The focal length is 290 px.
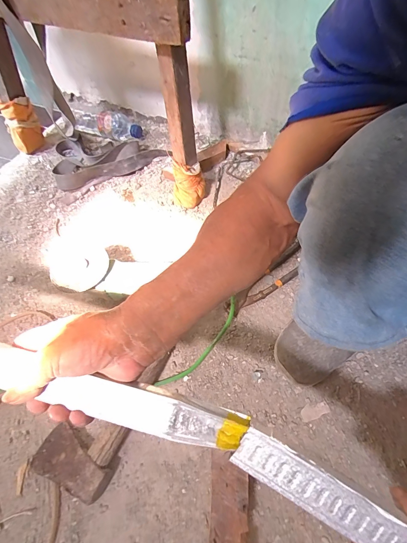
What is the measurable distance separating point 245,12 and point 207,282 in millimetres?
566

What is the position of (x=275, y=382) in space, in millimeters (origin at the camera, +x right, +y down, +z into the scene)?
(116, 179, 454)

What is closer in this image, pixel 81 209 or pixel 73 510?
pixel 73 510

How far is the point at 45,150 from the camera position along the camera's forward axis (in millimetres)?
816

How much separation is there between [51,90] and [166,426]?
0.688 meters

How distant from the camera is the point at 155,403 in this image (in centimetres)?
25.3

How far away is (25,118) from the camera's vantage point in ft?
2.429

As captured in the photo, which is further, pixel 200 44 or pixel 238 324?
pixel 200 44

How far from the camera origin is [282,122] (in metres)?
0.694

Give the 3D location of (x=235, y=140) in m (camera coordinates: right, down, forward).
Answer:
(0.088, -0.344, 0.785)

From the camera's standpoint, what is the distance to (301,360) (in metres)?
0.426

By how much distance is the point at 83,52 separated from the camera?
768 mm

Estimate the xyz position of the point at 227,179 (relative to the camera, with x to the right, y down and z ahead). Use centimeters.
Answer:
(6.0, -21.9, 71.1)

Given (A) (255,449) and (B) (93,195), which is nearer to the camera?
(A) (255,449)

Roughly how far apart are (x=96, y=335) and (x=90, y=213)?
0.512m

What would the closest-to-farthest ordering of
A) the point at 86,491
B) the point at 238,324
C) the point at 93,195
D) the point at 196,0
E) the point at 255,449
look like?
the point at 255,449, the point at 86,491, the point at 238,324, the point at 196,0, the point at 93,195

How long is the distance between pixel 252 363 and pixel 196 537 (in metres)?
0.238

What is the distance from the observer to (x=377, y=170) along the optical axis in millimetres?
153

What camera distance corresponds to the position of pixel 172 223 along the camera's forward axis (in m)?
0.655

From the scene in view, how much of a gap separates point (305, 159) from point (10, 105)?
74.9 centimetres

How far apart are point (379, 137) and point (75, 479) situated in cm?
50.1

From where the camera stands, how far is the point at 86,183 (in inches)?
29.03

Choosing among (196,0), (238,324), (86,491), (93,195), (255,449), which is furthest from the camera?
(93,195)
